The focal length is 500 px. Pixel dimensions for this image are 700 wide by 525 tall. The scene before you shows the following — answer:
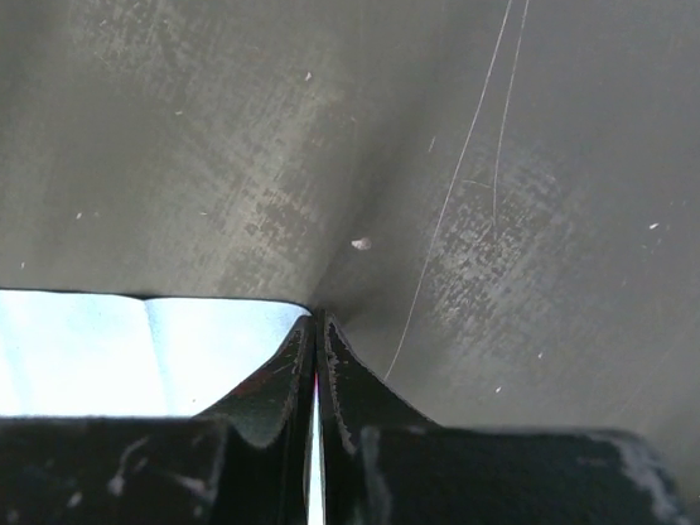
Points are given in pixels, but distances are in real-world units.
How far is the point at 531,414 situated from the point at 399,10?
0.125m

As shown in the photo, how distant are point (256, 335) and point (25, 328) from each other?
0.262ft

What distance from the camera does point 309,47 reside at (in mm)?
126

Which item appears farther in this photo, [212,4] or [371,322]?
[371,322]

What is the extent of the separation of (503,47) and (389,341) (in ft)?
0.286

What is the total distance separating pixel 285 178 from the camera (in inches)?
5.42

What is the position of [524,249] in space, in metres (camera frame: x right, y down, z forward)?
(0.049, -0.004, 0.140)

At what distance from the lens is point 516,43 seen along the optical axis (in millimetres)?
123

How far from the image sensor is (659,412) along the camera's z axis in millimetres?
154

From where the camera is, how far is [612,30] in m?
0.120

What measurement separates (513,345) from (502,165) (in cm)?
5.4

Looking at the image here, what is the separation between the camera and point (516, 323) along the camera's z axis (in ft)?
0.485

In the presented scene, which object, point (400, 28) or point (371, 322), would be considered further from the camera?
point (371, 322)

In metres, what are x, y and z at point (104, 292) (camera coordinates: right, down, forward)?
(-0.078, 0.009, 0.154)

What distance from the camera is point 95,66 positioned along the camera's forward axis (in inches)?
5.14

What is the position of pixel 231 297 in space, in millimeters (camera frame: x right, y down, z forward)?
(-37, 11, 151)

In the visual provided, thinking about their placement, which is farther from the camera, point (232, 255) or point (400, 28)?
point (232, 255)

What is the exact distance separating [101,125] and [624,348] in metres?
0.165

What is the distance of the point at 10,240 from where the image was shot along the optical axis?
150 millimetres

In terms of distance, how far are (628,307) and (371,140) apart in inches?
3.45

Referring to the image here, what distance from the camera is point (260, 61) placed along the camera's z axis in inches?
5.02
